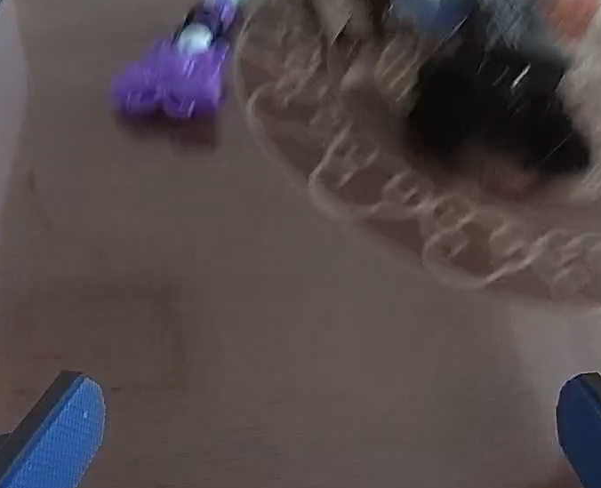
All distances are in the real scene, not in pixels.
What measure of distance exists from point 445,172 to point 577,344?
0.10 metres

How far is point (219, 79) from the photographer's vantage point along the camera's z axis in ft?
0.87

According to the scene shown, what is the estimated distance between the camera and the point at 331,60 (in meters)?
0.31

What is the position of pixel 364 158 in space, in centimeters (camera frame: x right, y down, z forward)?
(3.1, -4.1, 26.2)

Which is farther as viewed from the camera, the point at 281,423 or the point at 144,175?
the point at 144,175

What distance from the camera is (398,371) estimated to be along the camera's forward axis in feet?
0.66

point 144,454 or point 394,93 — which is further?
point 394,93

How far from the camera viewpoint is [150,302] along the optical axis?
0.20 metres

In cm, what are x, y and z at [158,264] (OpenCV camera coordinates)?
(-5.7, 0.8, 21.6)

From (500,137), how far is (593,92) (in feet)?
0.44

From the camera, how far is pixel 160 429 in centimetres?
17.8

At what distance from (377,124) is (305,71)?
0.178 ft

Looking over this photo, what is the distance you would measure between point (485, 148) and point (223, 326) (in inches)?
6.45

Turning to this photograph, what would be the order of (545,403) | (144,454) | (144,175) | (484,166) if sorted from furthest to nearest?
(484,166)
(144,175)
(545,403)
(144,454)

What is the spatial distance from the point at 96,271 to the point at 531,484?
18.8cm

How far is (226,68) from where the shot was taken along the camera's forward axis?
0.29 meters

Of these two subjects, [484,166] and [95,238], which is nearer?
[95,238]

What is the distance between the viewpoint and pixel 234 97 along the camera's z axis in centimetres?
27.7

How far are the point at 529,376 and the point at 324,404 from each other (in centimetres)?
8.5

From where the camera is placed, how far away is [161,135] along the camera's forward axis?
256 millimetres

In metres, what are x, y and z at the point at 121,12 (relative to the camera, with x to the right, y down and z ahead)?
(-0.116, -0.147, 0.315)

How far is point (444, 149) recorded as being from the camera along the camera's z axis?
26.6 cm

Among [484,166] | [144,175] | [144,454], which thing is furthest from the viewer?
[484,166]
